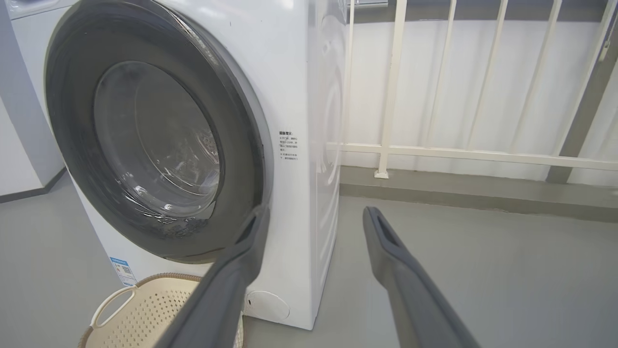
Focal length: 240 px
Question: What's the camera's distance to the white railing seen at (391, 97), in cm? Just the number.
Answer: 106.4

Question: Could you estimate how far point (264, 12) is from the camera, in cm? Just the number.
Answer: 31.7

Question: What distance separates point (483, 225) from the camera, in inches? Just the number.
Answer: 39.3

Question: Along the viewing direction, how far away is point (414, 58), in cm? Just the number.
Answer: 106.1

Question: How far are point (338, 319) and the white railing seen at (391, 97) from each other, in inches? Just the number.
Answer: 35.8

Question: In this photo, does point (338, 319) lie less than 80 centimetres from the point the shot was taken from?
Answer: Yep

